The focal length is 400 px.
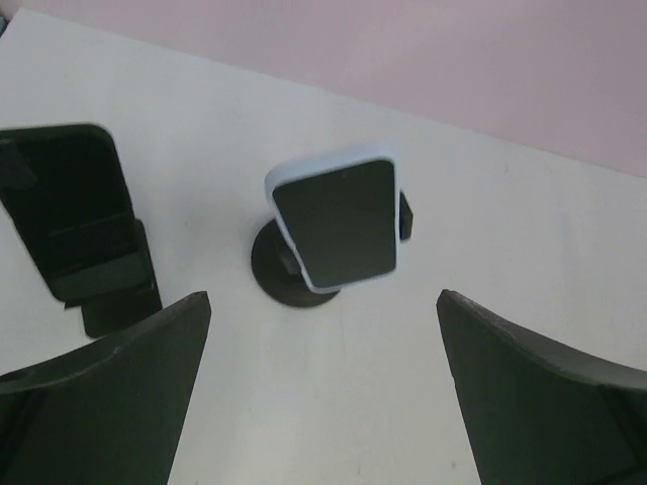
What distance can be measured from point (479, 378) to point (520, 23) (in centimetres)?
46.2

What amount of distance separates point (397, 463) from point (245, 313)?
21.6 cm

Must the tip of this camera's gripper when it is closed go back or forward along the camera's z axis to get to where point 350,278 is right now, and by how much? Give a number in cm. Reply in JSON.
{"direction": "forward", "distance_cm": 16.4}

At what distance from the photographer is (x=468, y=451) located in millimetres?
417

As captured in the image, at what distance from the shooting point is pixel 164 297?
1.304 ft

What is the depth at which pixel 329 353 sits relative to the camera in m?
0.419

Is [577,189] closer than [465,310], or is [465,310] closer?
[465,310]

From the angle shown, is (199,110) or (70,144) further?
(199,110)

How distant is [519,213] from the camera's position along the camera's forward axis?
55.6 centimetres

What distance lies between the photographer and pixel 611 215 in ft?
1.972

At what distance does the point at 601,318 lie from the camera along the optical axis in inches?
20.67

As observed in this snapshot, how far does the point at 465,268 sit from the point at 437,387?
0.154 metres

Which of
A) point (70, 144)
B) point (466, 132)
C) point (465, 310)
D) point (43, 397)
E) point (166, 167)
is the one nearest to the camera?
point (43, 397)

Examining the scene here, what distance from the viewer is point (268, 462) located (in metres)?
0.367

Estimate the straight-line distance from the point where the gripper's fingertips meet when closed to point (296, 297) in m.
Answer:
0.276

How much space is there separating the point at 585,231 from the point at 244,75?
0.535 m

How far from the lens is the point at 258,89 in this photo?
0.521 meters

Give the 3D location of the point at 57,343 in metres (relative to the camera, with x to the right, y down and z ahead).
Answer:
(-0.248, 0.089, 0.359)

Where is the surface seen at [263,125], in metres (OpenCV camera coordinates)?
(-0.081, -0.153, 0.503)

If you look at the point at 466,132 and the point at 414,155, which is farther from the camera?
the point at 466,132

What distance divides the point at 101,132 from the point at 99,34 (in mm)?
333

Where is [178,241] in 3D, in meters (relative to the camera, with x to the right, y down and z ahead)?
(-0.159, -0.004, 0.422)

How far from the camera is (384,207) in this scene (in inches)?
9.59

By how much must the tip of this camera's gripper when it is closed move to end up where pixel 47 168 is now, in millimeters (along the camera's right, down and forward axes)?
(-178, -67, 101)

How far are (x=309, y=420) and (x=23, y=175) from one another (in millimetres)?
314

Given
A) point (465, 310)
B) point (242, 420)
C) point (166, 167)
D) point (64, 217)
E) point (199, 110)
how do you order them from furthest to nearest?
point (199, 110) > point (166, 167) > point (242, 420) > point (64, 217) > point (465, 310)

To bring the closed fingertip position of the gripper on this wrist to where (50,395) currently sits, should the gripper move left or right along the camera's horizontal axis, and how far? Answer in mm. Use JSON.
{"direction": "left", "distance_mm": 46}
